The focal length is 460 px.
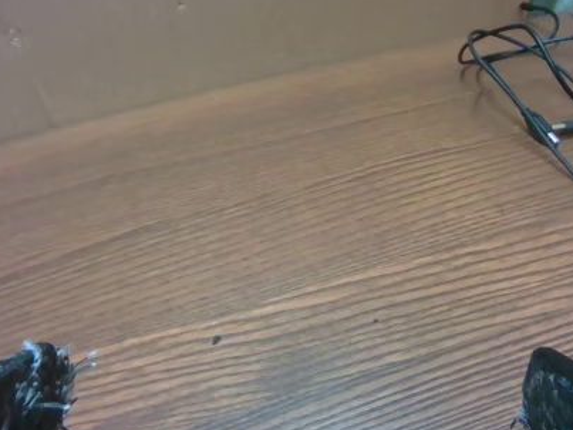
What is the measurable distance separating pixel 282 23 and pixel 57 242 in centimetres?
37.4

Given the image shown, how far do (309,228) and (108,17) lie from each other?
1.217ft

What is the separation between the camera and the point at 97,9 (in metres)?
0.529

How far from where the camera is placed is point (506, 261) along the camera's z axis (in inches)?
12.22

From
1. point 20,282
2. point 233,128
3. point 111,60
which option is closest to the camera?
point 20,282

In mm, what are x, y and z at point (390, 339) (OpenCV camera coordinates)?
(63, 75, 280)

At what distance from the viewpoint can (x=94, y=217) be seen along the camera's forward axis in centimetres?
42.8

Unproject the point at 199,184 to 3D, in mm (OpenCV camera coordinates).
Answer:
(-82, -29, 442)

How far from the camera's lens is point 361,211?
0.375 meters

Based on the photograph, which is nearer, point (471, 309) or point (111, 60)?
point (471, 309)

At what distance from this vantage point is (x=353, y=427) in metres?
0.243

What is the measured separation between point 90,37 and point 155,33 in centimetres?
7.5

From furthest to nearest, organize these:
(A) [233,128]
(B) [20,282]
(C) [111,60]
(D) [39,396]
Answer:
1. (C) [111,60]
2. (A) [233,128]
3. (B) [20,282]
4. (D) [39,396]

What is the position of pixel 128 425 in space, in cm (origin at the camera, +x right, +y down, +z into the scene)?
(-8.9, 11.8, 26.6)

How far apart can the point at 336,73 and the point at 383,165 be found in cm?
22.4

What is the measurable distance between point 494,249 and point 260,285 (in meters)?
0.166

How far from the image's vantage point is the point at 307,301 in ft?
1.025

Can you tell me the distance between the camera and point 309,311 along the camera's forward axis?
30.6cm

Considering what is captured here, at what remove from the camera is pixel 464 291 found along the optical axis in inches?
11.72

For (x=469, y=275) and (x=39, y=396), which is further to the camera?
(x=469, y=275)

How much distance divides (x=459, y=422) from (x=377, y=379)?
0.047 m

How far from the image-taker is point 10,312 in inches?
13.78
